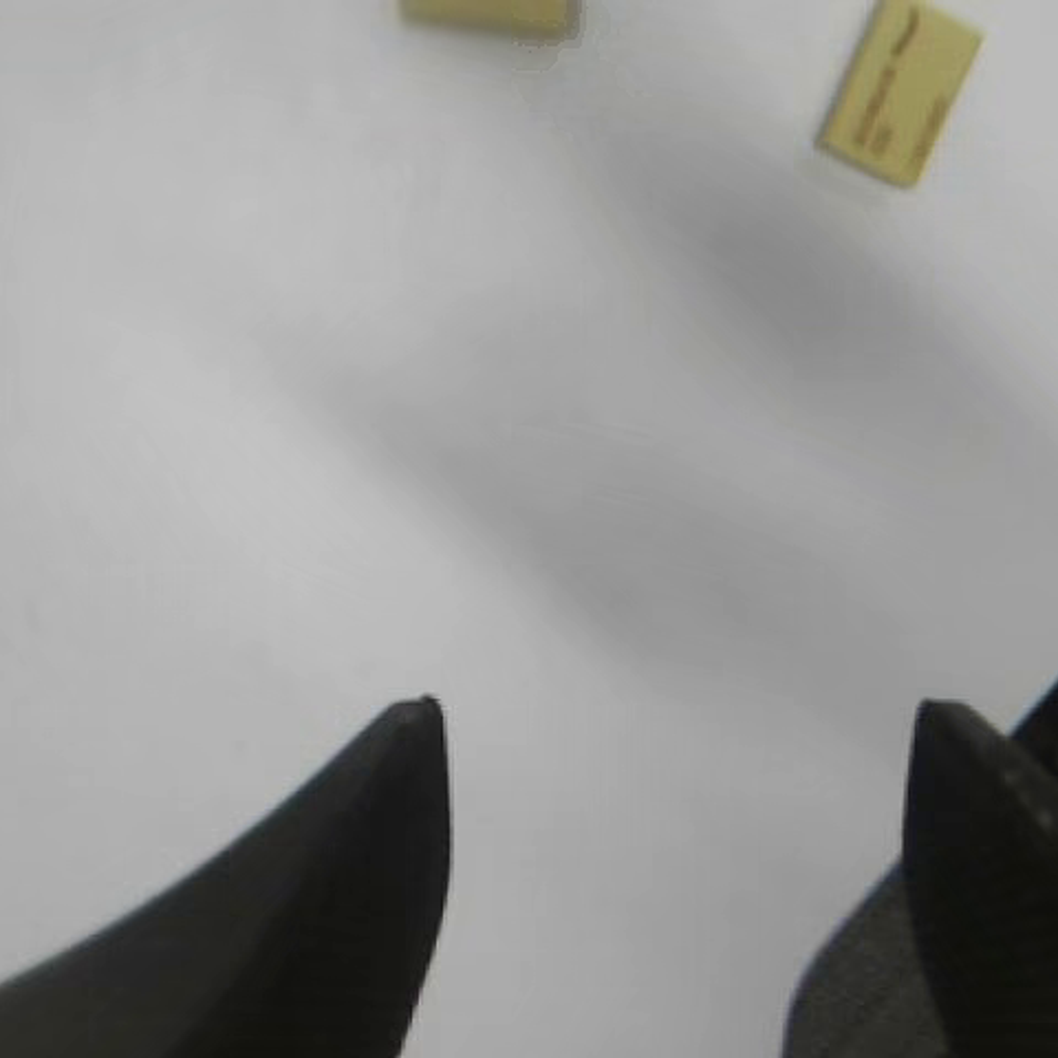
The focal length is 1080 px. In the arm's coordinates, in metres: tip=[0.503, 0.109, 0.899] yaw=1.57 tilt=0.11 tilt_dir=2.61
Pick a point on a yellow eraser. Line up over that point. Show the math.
Yellow eraser: pixel (913, 56)
Where the gripper would land: (634, 489)
Gap right in the image ~ 0.053 m
Gap up in the image ~ 0.088 m
Image right, in the arm's axes = (cos(yaw), sin(yaw)) = (cos(1.57), sin(1.57)) = (0.001, 1.000)
Image up, in the arm's axes = (-sin(yaw), cos(yaw)) = (-1.000, 0.001)
Move = gap right * image right + gap up * image up = 0.053 * (0.001, 1.000) + 0.088 * (-1.000, 0.001) = (-0.088, 0.053) m
New position = tip + move = (0.503, 0.109) + (-0.088, 0.053) = (0.415, 0.162) m
Length of the move = sqrt((-0.088)**2 + 0.053**2) = 0.103 m
Lined up before the move (within 0.02 m)? 0.103 >= 0.02, so no
